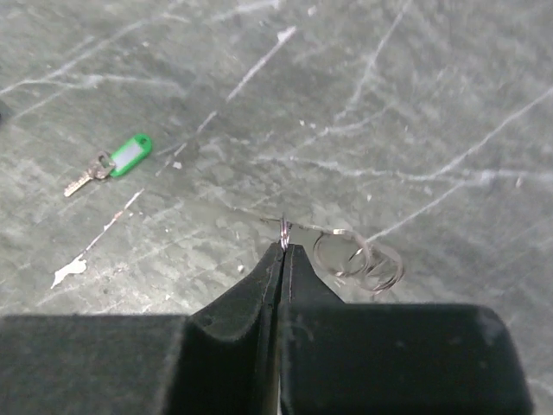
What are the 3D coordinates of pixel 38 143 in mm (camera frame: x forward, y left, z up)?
(364, 222, 60)

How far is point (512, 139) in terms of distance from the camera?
334 millimetres

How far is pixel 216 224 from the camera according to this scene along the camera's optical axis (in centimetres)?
34.1

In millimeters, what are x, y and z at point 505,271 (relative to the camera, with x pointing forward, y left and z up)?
(317, -202, -56)

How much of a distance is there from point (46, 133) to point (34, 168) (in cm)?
3.4

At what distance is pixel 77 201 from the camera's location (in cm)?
35.3

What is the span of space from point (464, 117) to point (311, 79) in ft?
0.490

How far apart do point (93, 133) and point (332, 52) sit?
23.9 centimetres

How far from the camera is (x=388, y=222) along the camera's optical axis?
331mm

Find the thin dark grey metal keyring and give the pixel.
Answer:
[358,258]

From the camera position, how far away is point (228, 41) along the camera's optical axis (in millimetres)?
368

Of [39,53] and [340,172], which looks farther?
[39,53]

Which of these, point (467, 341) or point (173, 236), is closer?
point (467, 341)

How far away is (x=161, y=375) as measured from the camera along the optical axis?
3.2cm

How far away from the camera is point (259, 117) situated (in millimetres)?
354

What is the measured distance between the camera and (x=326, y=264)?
0.329 m

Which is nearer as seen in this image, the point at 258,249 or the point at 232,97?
the point at 258,249

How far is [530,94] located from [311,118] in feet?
0.694
